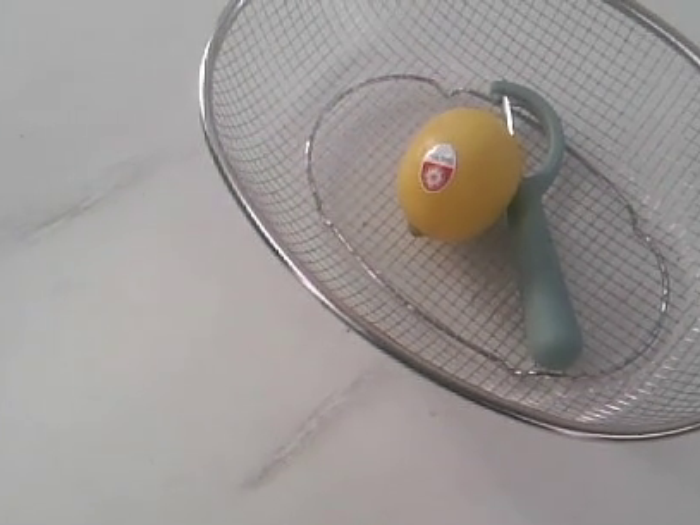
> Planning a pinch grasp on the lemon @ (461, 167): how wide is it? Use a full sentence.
In reality, the lemon @ (461, 167) is 5.6 centimetres wide.
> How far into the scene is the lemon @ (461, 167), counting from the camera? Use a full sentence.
The camera sees the lemon @ (461, 167) at a depth of 39.5 centimetres.
